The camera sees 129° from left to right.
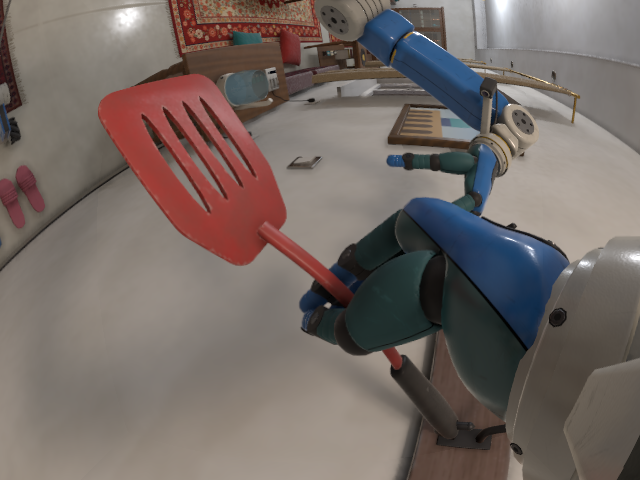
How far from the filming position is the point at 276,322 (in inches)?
15.20

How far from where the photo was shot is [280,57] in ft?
5.482

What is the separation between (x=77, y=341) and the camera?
14.86 inches

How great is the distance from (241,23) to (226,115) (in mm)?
2757

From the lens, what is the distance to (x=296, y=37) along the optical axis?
2695 mm

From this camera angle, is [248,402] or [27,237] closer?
[248,402]

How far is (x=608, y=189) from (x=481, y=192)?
0.739m

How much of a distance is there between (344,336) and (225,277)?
40.9 centimetres

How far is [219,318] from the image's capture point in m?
0.403

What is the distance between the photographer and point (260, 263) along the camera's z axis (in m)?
0.496

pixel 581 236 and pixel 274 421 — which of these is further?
pixel 581 236

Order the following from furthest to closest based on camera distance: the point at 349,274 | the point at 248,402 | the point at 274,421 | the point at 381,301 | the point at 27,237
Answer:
1. the point at 27,237
2. the point at 248,402
3. the point at 274,421
4. the point at 349,274
5. the point at 381,301

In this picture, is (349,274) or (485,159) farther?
(485,159)

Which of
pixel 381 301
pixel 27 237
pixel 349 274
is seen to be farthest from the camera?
pixel 27 237

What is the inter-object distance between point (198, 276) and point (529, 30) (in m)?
4.529

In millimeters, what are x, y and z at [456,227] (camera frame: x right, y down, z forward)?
(44, -4, 85)

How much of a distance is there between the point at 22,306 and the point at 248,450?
80.5cm

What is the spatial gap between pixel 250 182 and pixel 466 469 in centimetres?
30.0

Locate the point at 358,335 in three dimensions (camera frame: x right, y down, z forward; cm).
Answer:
(1.4, 3.6, 10.2)

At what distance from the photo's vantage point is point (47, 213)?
95.2 centimetres

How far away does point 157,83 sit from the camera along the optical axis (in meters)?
0.106

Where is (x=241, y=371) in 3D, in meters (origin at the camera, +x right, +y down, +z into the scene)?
(-0.100, 0.167, 0.327)

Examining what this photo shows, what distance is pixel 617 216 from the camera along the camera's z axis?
430 mm
